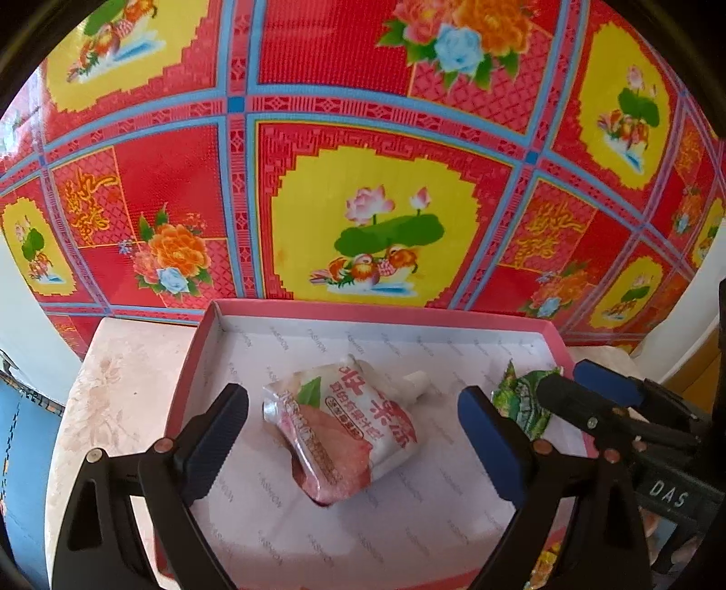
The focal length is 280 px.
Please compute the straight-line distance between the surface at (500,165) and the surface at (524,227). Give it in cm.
Estimated: 4.7 centimeters.

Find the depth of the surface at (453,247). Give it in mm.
Roughly 155 millimeters.

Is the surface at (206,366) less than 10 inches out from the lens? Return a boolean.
true

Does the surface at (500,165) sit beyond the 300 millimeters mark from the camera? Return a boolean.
false

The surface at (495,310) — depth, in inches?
Estimated at 7.8 inches.

